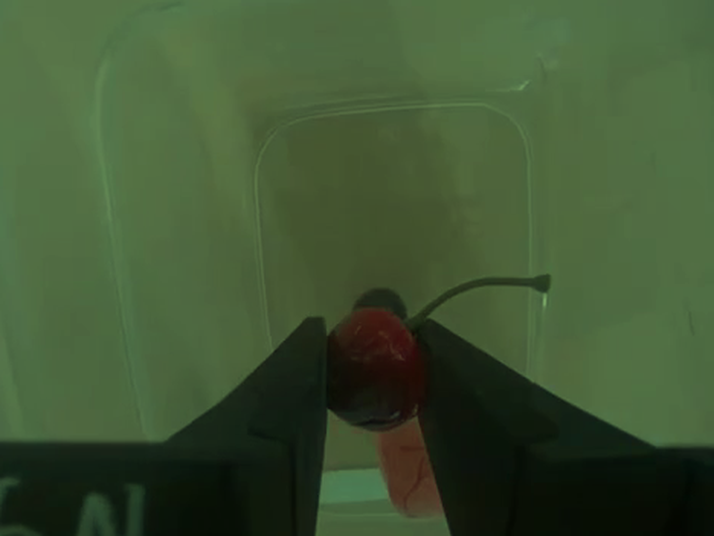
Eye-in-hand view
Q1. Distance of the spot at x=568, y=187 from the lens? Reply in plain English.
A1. Along the camera's viewing axis, the spot at x=568, y=187 is 13.6 centimeters out.

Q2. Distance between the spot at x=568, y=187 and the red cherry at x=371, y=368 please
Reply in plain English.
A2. Going straight from the spot at x=568, y=187 to the red cherry at x=371, y=368 covers 8.1 centimeters.

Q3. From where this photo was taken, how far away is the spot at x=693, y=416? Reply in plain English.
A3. The spot at x=693, y=416 appears at a camera distance of 15.6 centimeters.

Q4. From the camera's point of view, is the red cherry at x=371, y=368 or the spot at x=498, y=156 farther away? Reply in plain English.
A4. In this photo, of the spot at x=498, y=156 and the red cherry at x=371, y=368, the more distant one is the spot at x=498, y=156.

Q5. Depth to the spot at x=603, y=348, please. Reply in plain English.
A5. The spot at x=603, y=348 lies at roughly 14.9 centimeters from the camera.

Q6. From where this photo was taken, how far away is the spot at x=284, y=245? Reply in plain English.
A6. The camera is separated from the spot at x=284, y=245 by 13.5 centimeters.

